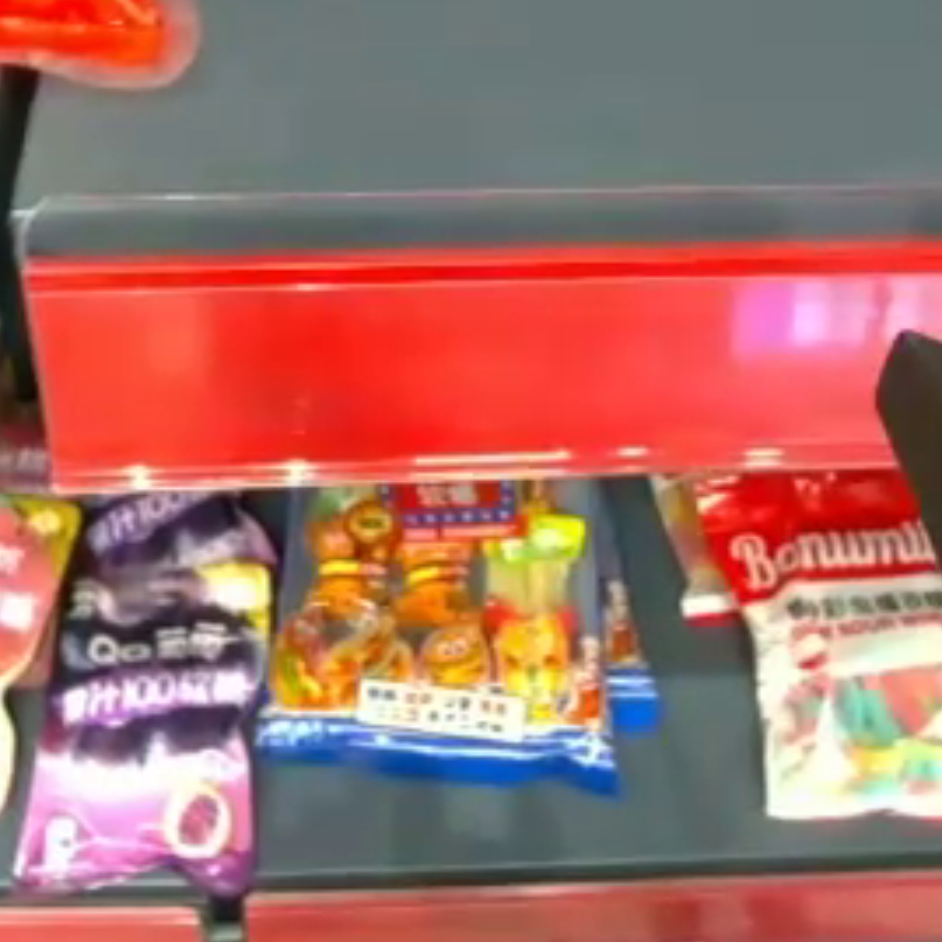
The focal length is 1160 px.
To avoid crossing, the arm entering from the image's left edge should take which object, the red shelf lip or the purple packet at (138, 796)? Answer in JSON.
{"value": "the purple packet"}
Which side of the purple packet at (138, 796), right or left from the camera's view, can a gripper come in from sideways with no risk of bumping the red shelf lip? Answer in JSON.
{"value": "left"}
